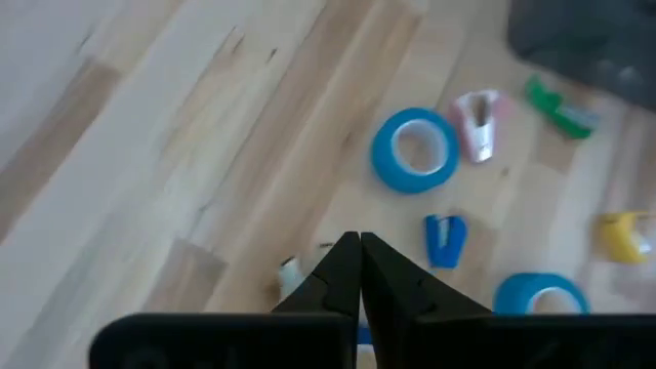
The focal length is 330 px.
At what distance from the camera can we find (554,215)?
0.279 meters

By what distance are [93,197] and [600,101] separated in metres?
0.434

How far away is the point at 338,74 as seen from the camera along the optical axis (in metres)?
0.270

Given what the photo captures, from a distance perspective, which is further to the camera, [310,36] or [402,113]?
[310,36]

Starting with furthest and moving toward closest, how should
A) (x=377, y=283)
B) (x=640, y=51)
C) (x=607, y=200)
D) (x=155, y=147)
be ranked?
(x=607, y=200) → (x=640, y=51) → (x=155, y=147) → (x=377, y=283)

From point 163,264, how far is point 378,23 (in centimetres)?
25.6

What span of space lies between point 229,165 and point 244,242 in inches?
2.23

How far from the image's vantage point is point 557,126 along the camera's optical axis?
11.69 inches

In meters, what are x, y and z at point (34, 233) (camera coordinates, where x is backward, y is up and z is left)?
(-0.211, -0.029, 0.191)

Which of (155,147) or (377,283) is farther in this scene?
(155,147)

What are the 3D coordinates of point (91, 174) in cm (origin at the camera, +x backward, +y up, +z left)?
(-22.4, 0.9, 16.2)

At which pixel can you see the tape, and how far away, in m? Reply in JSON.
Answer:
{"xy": [415, 151], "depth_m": 0.269}

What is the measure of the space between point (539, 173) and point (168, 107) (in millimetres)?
306

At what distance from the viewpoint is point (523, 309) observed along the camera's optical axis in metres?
0.233

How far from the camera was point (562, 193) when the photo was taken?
0.285 meters

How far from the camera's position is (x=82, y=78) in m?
0.235

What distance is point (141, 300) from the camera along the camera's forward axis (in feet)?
0.705

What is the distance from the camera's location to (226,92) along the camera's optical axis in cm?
25.1
